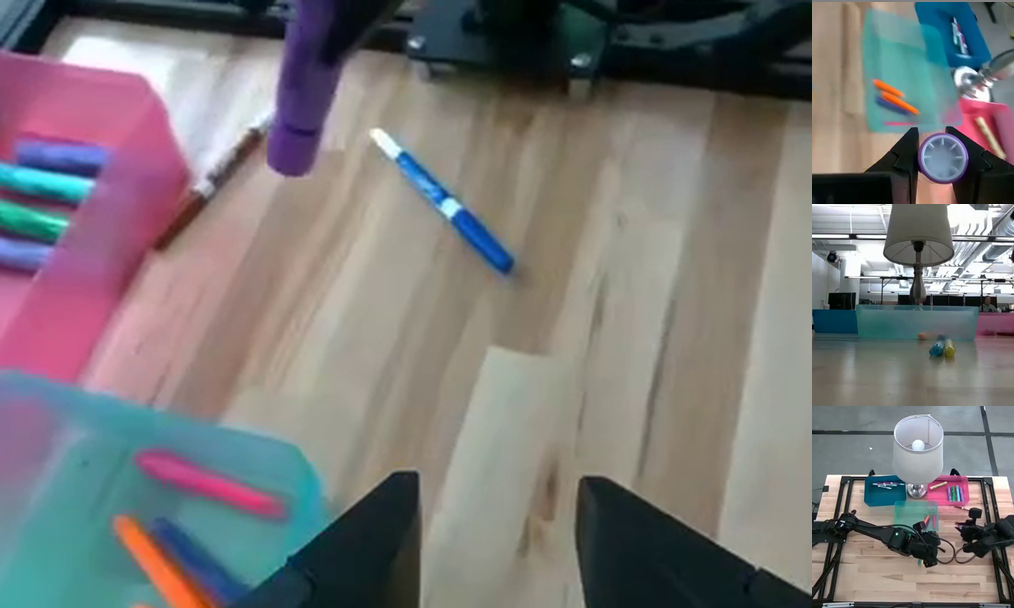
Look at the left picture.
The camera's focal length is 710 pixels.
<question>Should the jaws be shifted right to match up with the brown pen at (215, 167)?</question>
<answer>no</answer>
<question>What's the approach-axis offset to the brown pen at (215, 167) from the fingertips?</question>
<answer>0.379 m</answer>
